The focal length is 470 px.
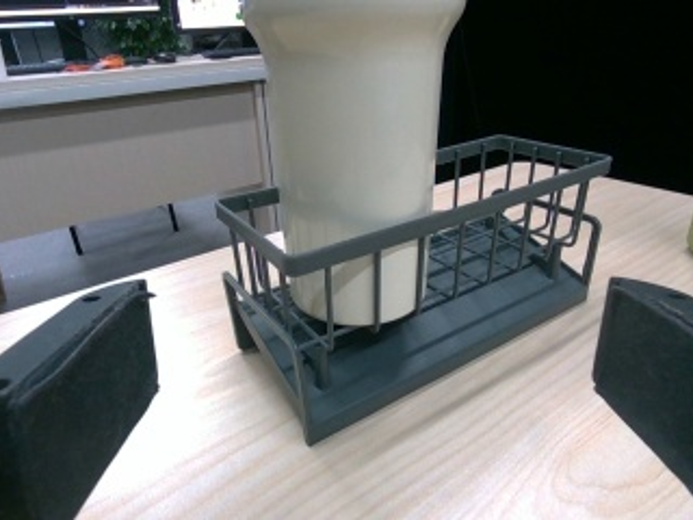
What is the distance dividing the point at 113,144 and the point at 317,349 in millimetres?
1376

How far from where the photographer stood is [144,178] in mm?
1458

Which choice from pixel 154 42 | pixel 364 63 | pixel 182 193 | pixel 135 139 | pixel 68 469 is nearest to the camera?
pixel 68 469

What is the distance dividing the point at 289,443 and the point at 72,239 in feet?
6.94

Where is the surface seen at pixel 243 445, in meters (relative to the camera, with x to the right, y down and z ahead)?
(-0.052, 0.093, 0.234)

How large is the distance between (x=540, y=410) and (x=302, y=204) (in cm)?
16.4

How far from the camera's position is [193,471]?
221mm

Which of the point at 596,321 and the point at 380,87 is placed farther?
the point at 596,321

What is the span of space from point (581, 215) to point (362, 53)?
0.20 meters

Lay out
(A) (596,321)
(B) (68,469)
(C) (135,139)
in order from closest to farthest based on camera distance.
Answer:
(B) (68,469) → (A) (596,321) → (C) (135,139)

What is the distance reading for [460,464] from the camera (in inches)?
8.64

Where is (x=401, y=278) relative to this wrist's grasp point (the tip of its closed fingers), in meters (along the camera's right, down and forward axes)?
(0.020, 0.002, 0.120)

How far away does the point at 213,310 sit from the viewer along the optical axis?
35.2 cm

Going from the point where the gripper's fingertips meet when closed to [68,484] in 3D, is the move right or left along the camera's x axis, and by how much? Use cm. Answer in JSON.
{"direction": "left", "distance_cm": 4.7}

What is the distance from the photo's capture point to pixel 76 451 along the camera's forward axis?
2.65 inches

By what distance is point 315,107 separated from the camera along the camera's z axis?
0.629ft

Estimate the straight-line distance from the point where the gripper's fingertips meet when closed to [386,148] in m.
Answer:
0.10

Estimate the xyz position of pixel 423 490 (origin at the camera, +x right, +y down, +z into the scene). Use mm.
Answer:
(34, 102, 208)

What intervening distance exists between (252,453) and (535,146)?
0.908ft

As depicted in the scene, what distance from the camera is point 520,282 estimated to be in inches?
12.85

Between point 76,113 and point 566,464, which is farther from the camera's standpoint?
point 76,113

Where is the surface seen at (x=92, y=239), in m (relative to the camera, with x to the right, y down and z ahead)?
(-1.154, -0.093, 2.100)

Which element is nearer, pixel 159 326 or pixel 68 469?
pixel 68 469

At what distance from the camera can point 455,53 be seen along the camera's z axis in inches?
56.82

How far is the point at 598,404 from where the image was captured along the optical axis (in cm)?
25.1

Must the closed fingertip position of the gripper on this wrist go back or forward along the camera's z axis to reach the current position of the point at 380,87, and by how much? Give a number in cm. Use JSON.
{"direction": "forward", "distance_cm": 7.4}

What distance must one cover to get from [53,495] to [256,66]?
1.63 metres
